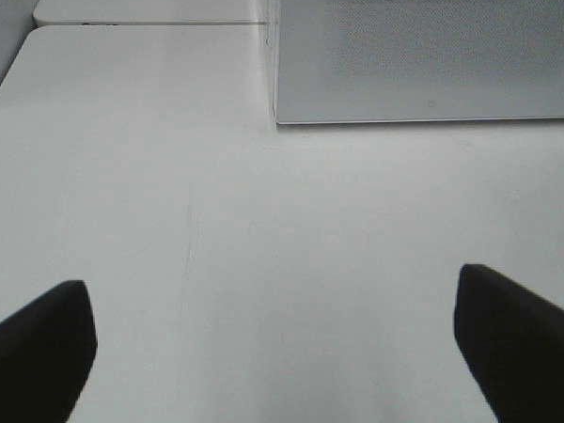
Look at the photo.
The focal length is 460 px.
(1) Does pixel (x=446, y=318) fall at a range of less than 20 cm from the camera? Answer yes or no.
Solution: No
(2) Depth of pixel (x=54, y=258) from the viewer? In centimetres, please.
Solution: ~41.9 cm
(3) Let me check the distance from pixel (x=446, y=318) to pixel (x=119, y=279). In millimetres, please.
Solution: ~280 mm
